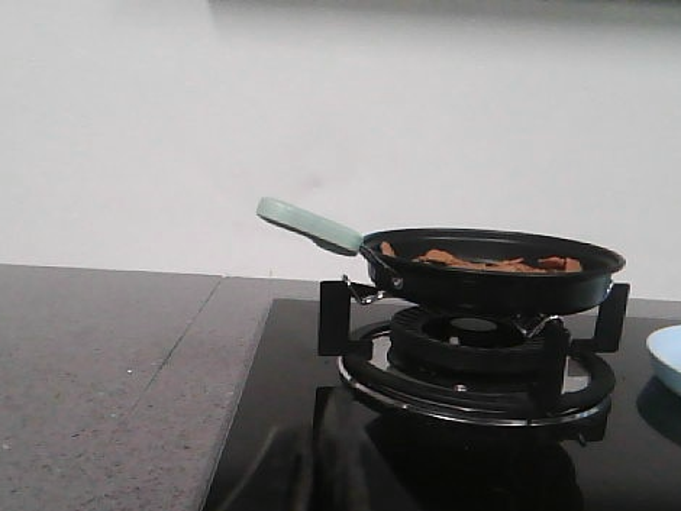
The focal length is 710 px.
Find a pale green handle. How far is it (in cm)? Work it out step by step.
Position in the image: (335, 238)
Opposite edges: (258, 206), (359, 247)
Apparent size = √((359 − 258)² + (247 − 206)²) = 109 px
True size ≈ 6.0 cm
Depth = focal length × true size ÷ apparent size = 710 × 6.0 ÷ 109 = 39.1 cm
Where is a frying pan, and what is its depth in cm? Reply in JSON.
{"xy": [484, 293], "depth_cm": 38.7}
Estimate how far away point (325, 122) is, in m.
0.699
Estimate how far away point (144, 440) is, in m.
0.374
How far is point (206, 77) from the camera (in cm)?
68.8
